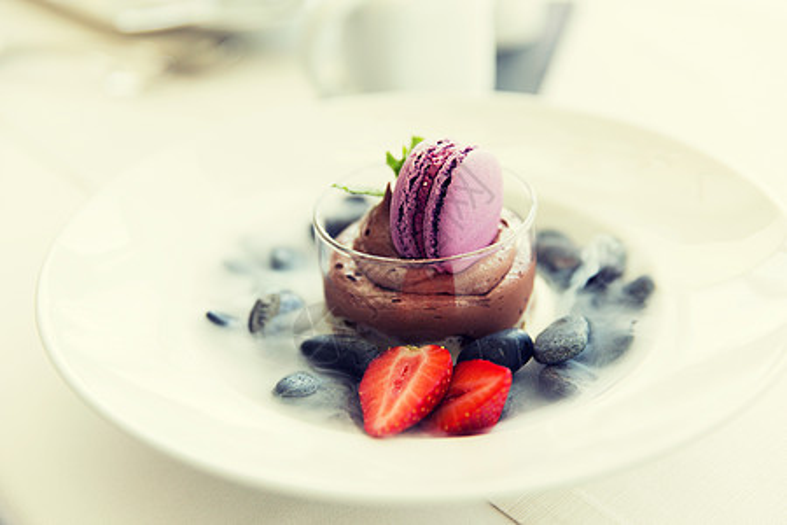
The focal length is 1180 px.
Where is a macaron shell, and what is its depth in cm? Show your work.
Position in the image: (415, 196)
Edges: (399, 254), (429, 142)
Span in pixels = sqrt((429 - 399)^2 + (254 - 142)^2) = 116 px
Physical span: about 4.2 cm
Depth = focal length * physical span / span in pixels = 1180 * 4.2 / 116 = 42.7 cm
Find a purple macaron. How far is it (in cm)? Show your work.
Position in the image: (446, 202)
Edges: (408, 258), (480, 149)
Span in pixels = sqrt((480 - 408)^2 + (258 - 149)^2) = 131 px
Physical span: about 4.7 cm
Depth = focal length * physical span / span in pixels = 1180 * 4.7 / 131 = 42.3 cm
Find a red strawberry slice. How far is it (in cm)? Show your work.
Position in the image: (403, 387)
Edges: (364, 424), (445, 349)
Span in pixels = sqrt((445 - 364)^2 + (424 - 349)^2) = 110 px
Physical span: about 3.6 cm
Depth = focal length * physical span / span in pixels = 1180 * 3.6 / 110 = 38.6 cm
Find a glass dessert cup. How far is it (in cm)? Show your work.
Position in the image: (424, 280)
Edges: (319, 258), (532, 280)
Span in pixels = sqrt((532 - 319)^2 + (280 - 258)^2) = 214 px
Physical span: about 7.9 cm
Depth = focal length * physical span / span in pixels = 1180 * 7.9 / 214 = 43.6 cm
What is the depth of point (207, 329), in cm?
43.8
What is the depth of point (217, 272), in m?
0.476
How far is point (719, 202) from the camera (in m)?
0.447
